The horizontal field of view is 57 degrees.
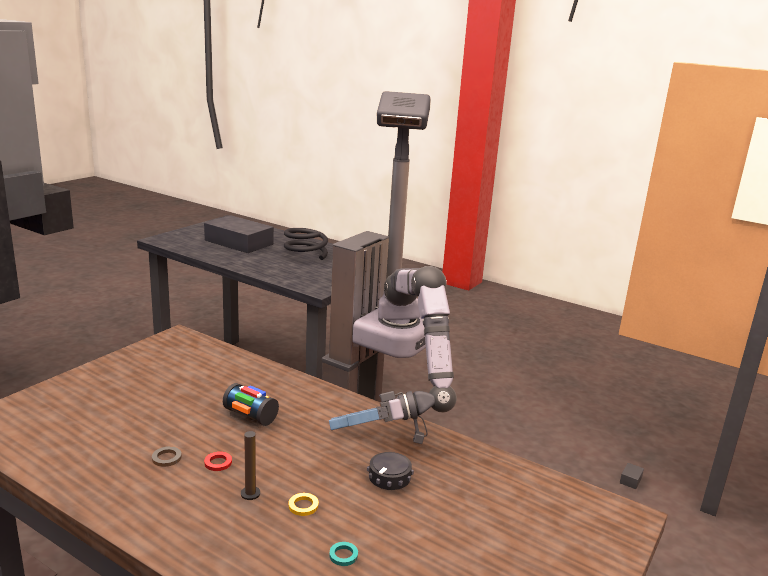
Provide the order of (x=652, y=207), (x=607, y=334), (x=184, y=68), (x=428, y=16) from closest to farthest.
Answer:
(x=652, y=207) < (x=607, y=334) < (x=428, y=16) < (x=184, y=68)

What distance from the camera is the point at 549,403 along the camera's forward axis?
3.597 m

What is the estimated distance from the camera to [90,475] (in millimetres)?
1627

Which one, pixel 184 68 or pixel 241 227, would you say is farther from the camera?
pixel 184 68

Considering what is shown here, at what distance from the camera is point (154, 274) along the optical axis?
340.4 centimetres

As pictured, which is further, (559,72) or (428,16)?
(428,16)

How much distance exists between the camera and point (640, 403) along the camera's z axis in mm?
3653

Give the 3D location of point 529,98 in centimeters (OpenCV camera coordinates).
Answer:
(95.2, -124.0, 464.1)

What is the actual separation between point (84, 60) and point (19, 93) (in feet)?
15.442

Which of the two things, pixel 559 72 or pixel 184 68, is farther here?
pixel 184 68

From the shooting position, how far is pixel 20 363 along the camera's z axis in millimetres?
3648

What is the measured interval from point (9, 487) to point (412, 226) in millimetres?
4049

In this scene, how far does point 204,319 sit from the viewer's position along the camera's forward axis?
4.276 metres

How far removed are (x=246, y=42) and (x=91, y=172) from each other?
2.568 meters

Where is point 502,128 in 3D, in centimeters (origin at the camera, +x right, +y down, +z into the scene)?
(80.2, -108.0, 480.0)

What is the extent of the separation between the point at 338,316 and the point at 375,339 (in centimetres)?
15.0

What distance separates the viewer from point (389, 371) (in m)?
3.809

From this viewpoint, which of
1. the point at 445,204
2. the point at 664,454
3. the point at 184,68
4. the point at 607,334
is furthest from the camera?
the point at 184,68

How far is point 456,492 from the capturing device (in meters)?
1.651

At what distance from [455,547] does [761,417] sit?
9.043ft

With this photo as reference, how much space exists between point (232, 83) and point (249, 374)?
14.577ft

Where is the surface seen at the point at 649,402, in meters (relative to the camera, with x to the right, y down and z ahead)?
(1.374, 0.592, 3.668)

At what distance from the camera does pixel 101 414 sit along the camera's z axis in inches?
73.32
